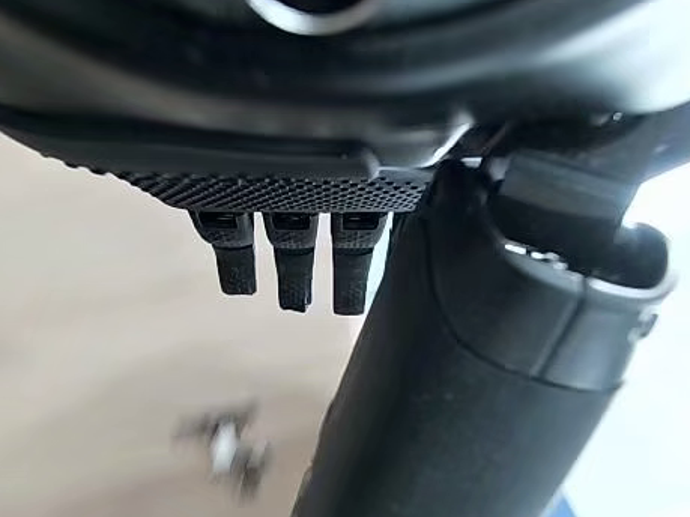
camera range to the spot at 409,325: 62 millimeters
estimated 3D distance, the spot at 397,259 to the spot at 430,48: 28 millimeters
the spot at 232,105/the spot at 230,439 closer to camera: the spot at 232,105
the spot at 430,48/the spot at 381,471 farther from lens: the spot at 381,471
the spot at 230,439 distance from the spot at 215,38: 295 millimeters
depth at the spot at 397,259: 65 millimeters
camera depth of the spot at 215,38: 47 millimeters
